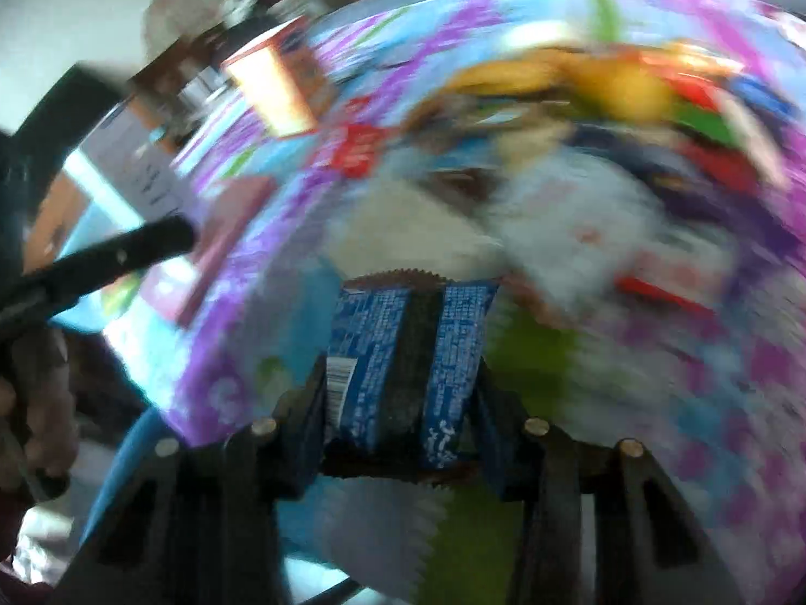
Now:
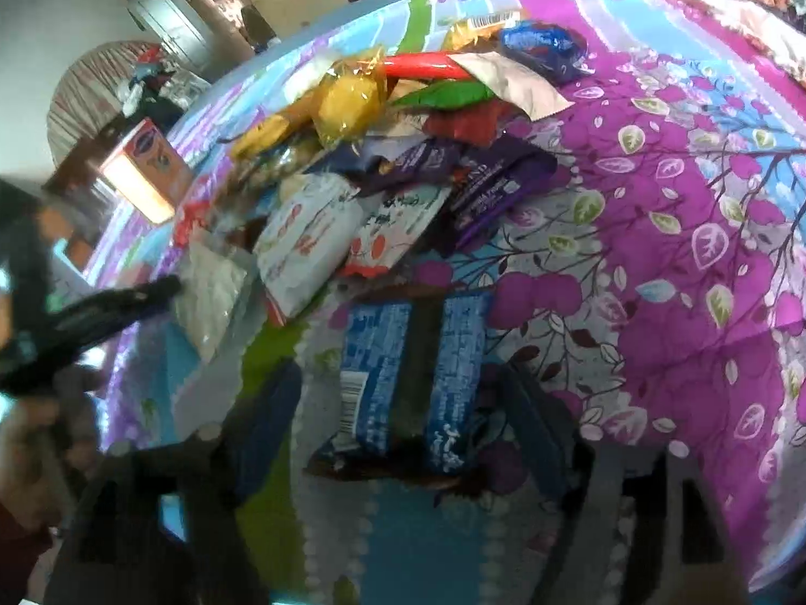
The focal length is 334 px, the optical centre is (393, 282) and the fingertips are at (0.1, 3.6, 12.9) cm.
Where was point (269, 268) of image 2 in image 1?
[523, 243]
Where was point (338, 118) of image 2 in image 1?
[630, 104]
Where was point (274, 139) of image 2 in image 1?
[517, 89]
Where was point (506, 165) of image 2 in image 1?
[765, 232]
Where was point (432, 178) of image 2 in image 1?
[726, 222]
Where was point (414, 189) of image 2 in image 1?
[709, 224]
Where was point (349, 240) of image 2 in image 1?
[641, 251]
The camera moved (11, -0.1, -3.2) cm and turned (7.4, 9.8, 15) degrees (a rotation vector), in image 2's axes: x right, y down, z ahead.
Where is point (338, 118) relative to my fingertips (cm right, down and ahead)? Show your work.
In image 1: (630, 104)
Lens distortion: too large to triangulate
Estimated depth ≈ 18.4 cm
Right of the camera ≈ -3.4 cm
Down from the camera ≈ -10.0 cm
Offset = (right, down, depth) − fingertips = (-3.4, -10.0, 18.4) − (0.1, 3.6, 12.9) = (-3.5, -13.6, 5.5) cm
Would closing now pinch that exact spot? no
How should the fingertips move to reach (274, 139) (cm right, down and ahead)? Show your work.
In image 1: (517, 89)
Lens distortion: too large to triangulate
Estimated depth ≈ 22.4 cm
Right of the camera ≈ -9.0 cm
Down from the camera ≈ -10.8 cm
Offset = (right, down, depth) − fingertips = (-9.0, -10.8, 22.4) − (0.1, 3.6, 12.9) = (-9.1, -14.4, 9.5) cm
Would closing now pinch that exact spot? no
